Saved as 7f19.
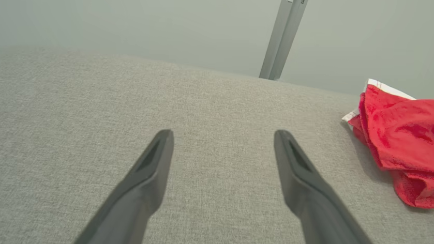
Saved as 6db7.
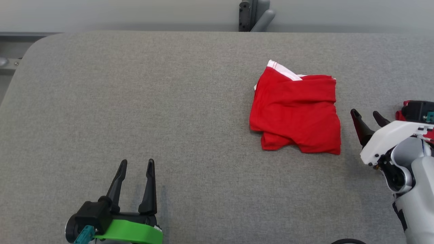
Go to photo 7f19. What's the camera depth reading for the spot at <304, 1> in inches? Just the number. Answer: 25.9
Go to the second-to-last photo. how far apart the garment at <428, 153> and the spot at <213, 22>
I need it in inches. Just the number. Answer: 22.6
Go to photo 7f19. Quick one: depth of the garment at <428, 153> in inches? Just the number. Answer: 10.3
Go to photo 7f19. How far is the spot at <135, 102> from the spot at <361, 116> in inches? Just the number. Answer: 11.0
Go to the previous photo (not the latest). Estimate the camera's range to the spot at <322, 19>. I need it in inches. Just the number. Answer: 27.0
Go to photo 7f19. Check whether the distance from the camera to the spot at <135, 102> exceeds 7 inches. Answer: yes
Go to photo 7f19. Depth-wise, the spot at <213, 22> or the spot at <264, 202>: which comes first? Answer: spot at <264, 202>
